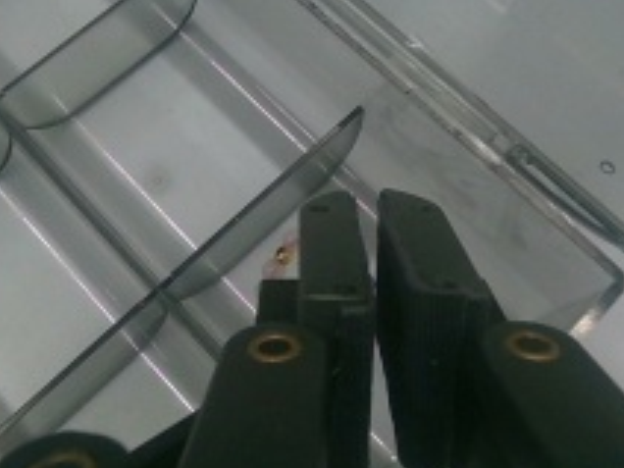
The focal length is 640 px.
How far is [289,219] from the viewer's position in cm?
15.7

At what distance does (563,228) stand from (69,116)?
0.394ft

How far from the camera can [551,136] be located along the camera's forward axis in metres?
0.17

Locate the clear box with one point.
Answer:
(42, 204)

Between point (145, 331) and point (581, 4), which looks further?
point (581, 4)

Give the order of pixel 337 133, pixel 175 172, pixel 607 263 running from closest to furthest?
pixel 607 263, pixel 337 133, pixel 175 172

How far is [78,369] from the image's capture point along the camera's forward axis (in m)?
0.13

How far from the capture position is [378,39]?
12.5 cm

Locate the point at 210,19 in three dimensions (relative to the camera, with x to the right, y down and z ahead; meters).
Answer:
(-0.027, -0.058, 0.169)

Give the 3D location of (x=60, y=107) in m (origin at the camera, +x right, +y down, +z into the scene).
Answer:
(-0.063, -0.032, 0.157)

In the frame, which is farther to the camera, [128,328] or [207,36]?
[207,36]

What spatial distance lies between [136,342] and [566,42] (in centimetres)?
13.8

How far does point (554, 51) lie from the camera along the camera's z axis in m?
0.17

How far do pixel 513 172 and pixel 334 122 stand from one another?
2.25 inches

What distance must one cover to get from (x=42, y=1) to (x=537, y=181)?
0.464 feet

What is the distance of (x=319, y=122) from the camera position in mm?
163

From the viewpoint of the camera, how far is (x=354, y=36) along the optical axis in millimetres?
126

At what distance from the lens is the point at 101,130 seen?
0.16 metres
